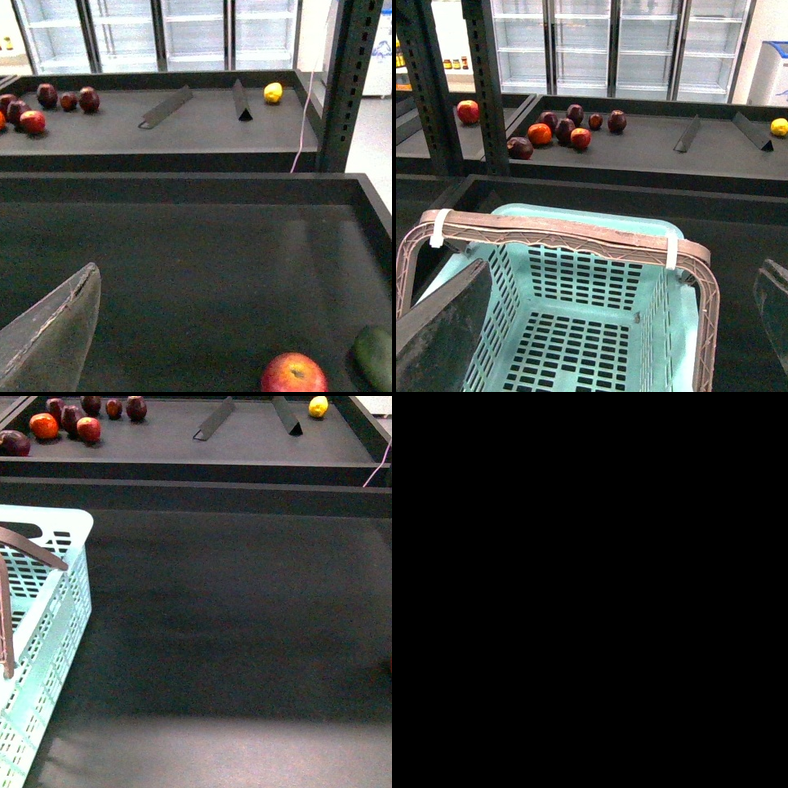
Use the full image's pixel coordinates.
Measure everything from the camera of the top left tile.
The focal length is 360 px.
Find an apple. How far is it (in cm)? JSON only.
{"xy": [294, 383], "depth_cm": 40.8}
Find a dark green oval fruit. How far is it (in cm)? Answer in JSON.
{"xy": [379, 363], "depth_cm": 45.0}
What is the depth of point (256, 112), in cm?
124.0
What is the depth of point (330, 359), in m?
0.49
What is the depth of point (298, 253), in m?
0.68
